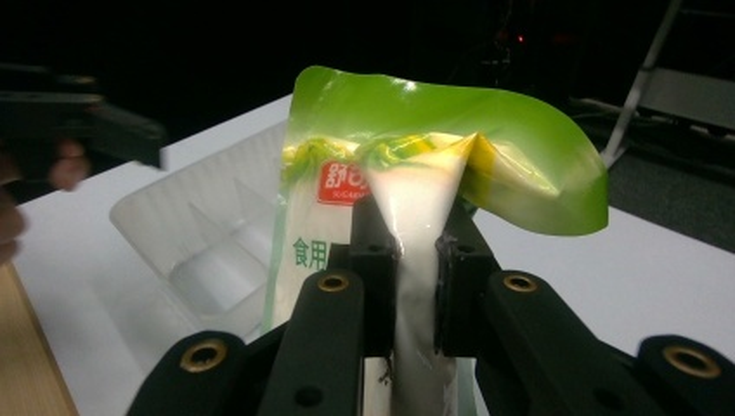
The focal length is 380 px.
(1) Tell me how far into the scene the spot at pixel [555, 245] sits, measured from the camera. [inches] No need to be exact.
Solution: 16
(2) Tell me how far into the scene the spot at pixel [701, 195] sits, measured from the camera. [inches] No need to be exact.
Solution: 56
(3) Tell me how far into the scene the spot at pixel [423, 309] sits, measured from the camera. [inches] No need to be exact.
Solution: 3
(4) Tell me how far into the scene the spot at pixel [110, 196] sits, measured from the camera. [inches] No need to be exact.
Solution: 19
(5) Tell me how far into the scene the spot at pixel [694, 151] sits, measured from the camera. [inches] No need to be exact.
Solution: 63
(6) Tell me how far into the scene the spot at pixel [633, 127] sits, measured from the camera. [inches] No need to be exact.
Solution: 69
